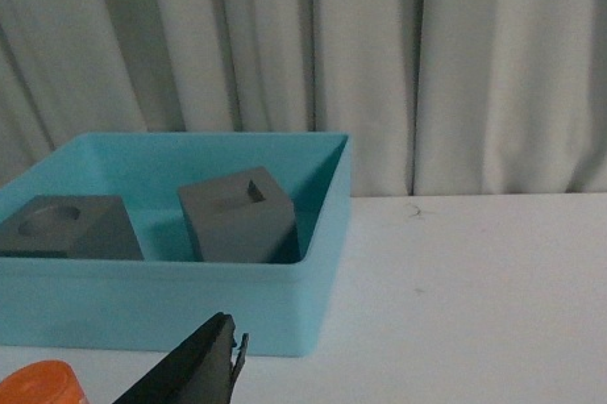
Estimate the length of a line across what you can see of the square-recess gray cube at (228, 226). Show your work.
Actual size ≈ 9.5 cm
Endpoints: (190, 236), (293, 210)
Size in pixels = sqrt((293 - 190)^2 + (236 - 210)^2) = 106 px
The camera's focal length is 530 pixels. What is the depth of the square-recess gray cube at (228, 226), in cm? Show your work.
Distance from the camera = focal length * actual size / size in pixels = 530 * 9.5 / 106 = 47.5 cm
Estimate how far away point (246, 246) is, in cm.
48.6
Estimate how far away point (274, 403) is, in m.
0.404
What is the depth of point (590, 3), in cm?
52.7
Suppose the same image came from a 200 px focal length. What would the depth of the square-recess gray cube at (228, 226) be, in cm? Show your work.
Distance from the camera = focal length * actual size / size in pixels = 200 * 9.5 / 106 = 17.9 cm
